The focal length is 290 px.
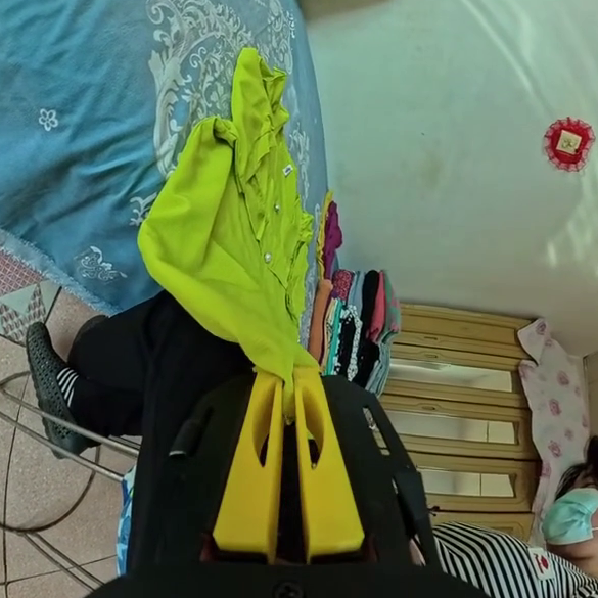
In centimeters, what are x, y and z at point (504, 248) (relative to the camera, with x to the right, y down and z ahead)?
(202.4, -61.3, 248.3)

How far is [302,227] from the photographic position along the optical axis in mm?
1399

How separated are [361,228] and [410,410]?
2045 millimetres

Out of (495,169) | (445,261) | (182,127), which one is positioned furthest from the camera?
(445,261)

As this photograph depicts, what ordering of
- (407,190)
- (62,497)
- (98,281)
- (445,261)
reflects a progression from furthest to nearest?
(445,261) > (407,190) > (62,497) > (98,281)

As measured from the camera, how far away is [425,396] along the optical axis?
9.856 ft

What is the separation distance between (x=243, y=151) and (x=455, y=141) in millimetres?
1889

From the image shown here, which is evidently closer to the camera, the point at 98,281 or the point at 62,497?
the point at 98,281

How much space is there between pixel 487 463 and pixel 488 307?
1.932 meters

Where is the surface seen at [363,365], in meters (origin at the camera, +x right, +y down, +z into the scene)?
(0.568, 0.560, 2.416)

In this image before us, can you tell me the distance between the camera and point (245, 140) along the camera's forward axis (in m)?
0.636

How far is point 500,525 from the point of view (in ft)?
6.396

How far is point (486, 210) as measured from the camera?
2203mm

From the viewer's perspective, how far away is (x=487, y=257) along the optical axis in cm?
265.0

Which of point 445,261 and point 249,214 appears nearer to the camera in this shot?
point 249,214

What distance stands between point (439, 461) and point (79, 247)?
346.1cm

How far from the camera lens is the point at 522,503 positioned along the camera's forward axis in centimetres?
206.0

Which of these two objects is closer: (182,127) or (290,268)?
(182,127)

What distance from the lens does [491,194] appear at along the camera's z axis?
6.769 ft

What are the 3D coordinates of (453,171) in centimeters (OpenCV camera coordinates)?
(117.6, -105.1, 200.3)

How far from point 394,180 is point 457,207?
60.9 centimetres

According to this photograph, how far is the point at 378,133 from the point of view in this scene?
1.896m

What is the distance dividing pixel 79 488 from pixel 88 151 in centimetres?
152.9
